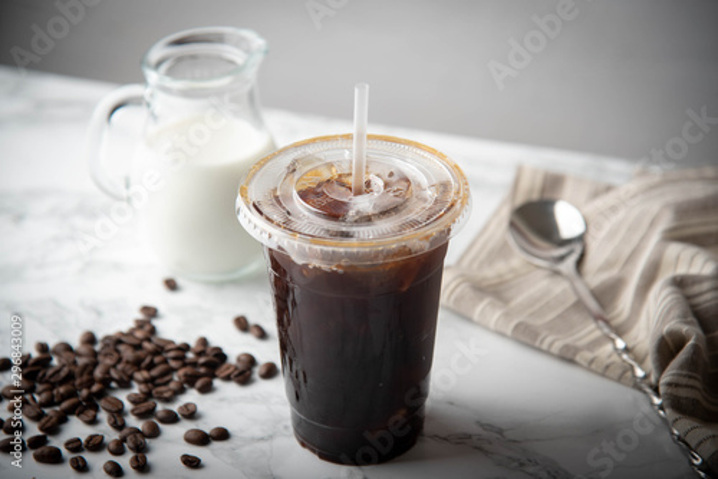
Please report the distance between the lens and the glass milk pitcher. In cm, please. -> 62.6 centimetres
So how far away from us is the clear plastic lid in this picture? In cm, please. -> 48.6 centimetres
In terms of distance to the camera, which is greater: the spot at pixel 293,194 or the spot at pixel 622,340? -> the spot at pixel 622,340
How far back from the lens is the disposable plastic cup? In cm, please. -> 48.4 centimetres
Give the 3D distance separating the disposable plastic cup @ 355,284 and the white plastic straw @ 359,138. In cm, please. -> 6.3 centimetres
